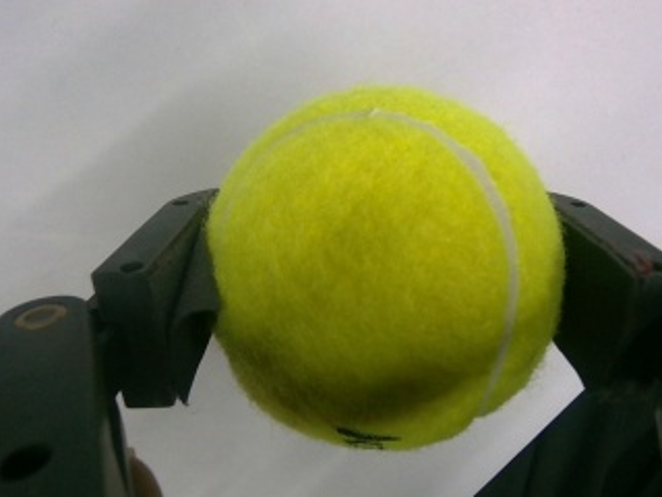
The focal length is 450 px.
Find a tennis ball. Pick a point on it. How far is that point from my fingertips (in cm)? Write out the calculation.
Where the fingertips would meet: pixel (373, 229), depth ~ 10.8 cm
Tennis ball: pixel (385, 247), depth ~ 5.7 cm
Forward = object depth - fingertip depth = 5.7 - 10.8 = -5.1 cm
Right of the fingertips ~ -0.1 cm
Down from the fingertips ~ 0.4 cm
Straight-line distance = sqrt(forward**2 + right**2 + down**2) = sqrt((-5.1)**2 + (-0.1)**2 + 0.4**2) = 5.1 cm
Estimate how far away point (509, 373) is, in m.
0.065
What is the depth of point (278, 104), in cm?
14.6
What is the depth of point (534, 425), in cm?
19.4
